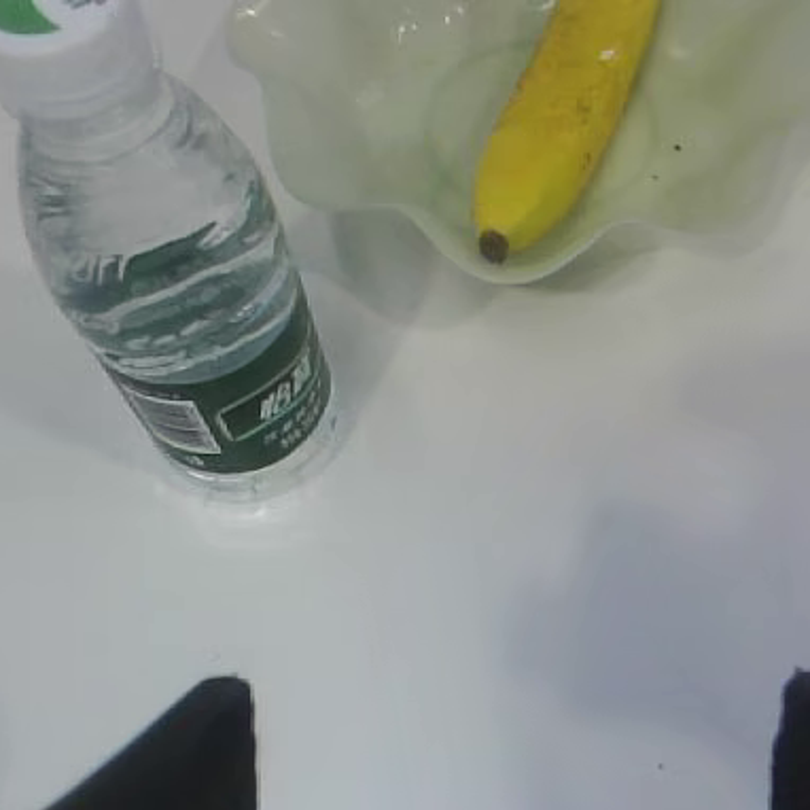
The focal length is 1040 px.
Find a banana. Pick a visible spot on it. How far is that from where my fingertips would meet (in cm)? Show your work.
Where the fingertips would meet: at (513, 748), depth ≈ 12.0 cm
Banana: at (560, 117), depth ≈ 36.7 cm
Forward = object depth - fingertip depth = 36.7 - 12.0 = 24.7 cm
Right of the fingertips ≈ 2.1 cm
Down from the fingertips ≈ -15.7 cm
Distance = √(forward² + right² + down²) = √(24.7² + 2.1² + (-15.7)²) = 29.3 cm
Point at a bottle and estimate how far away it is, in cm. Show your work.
Location: (160, 253)
Opposite edges: (44, 273), (268, 195)
Size in pixels = √((268 - 44)² + (273 - 195)²) = 237 px
True size ≈ 5.5 cm
Depth = focal length × true size / size in pixels = 1040 × 5.5 / 237 = 24.1 cm
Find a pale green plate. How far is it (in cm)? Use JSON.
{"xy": [386, 90], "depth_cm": 41.7}
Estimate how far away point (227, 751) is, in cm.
10.8
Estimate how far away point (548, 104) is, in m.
0.37
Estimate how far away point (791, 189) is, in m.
0.40
